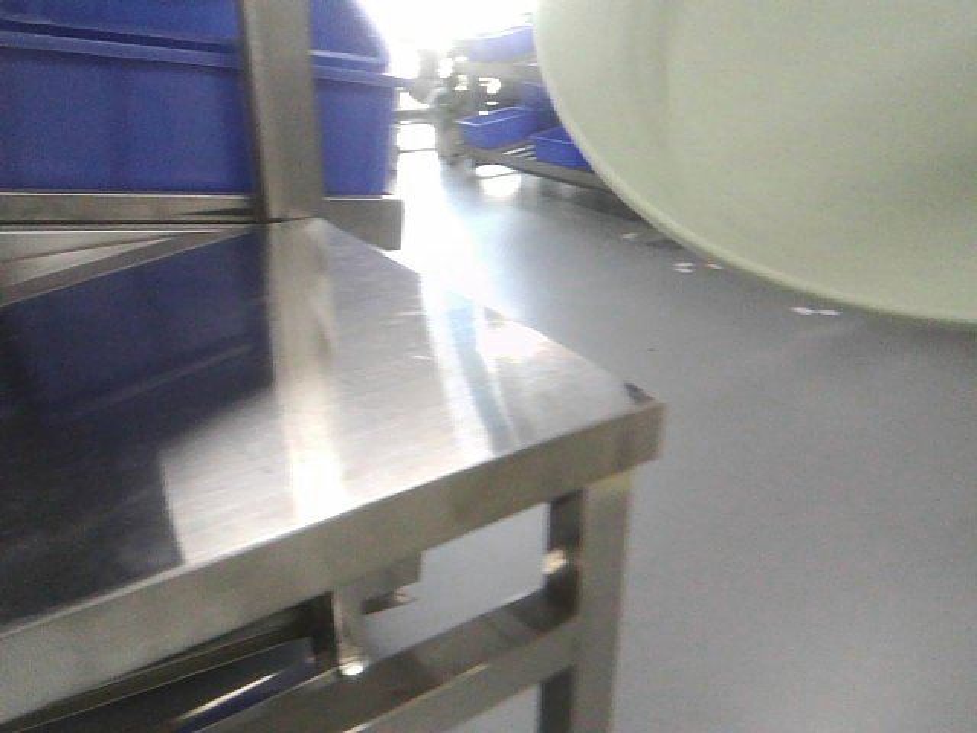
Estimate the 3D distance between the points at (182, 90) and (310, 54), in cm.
14.8
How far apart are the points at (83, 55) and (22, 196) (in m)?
0.153
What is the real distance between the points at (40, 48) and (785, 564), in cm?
141.0
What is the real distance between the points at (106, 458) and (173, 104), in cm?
56.5
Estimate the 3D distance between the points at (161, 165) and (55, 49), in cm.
14.2
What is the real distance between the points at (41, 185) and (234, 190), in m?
0.193
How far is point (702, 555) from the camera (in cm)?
149.9
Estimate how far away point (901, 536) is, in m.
1.489
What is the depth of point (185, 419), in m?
0.411
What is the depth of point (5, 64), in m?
0.720
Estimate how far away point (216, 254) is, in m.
0.874
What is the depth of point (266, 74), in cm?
78.3
